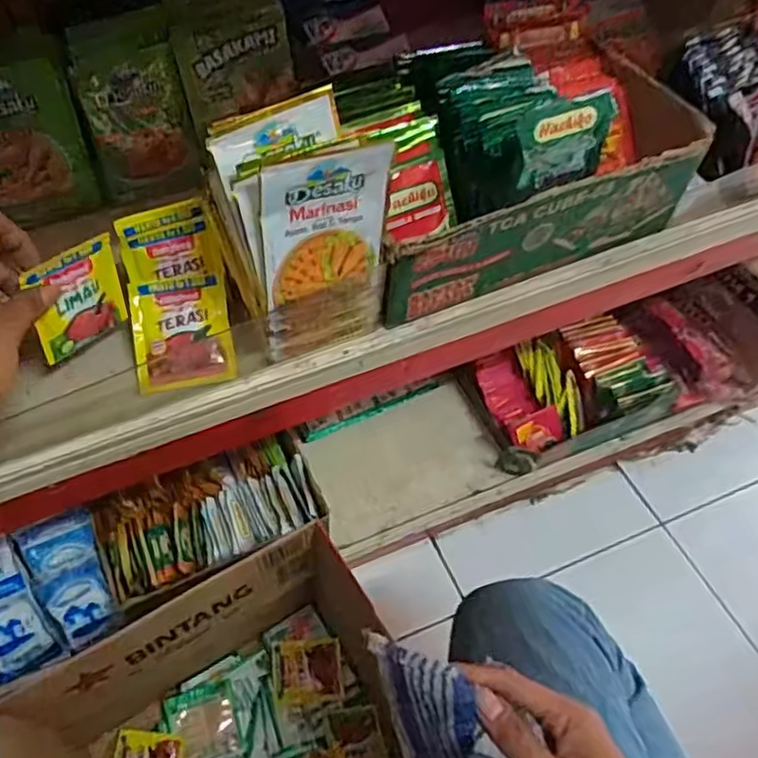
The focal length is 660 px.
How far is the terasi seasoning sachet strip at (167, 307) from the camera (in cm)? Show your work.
Edge pixels: (162, 206), (191, 387)
Real size ≈ 13.1 cm
Size in pixels = √((191 − 162)² + (387 − 206)²) = 183 px
Depth = focal length × real size / size in pixels = 660 × 13.1 / 183 = 47.2 cm
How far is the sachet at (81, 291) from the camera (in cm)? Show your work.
Edge pixels: (108, 233), (49, 366)
Real size ≈ 9.7 cm
Size in pixels = √((108 − 49)² + (366 − 233)²) = 145 px
Depth = focal length × real size / size in pixels = 660 × 9.7 / 145 = 44.2 cm
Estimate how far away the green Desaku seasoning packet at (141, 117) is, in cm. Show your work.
Edge pixels: (109, 17), (157, 199)
Real size ≈ 16.1 cm
Size in pixels = √((157 − 109)² + (199 − 17)²) = 188 px
Depth = focal length × real size / size in pixels = 660 × 16.1 / 188 = 56.5 cm
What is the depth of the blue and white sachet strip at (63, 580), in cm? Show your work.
Edge pixels: (48, 521), (93, 640)
Real size ≈ 14.7 cm
Size in pixels = √((93 − 48)² + (640 − 521)²) = 127 px
Depth = focal length × real size / size in pixels = 660 × 14.7 / 127 = 76.4 cm
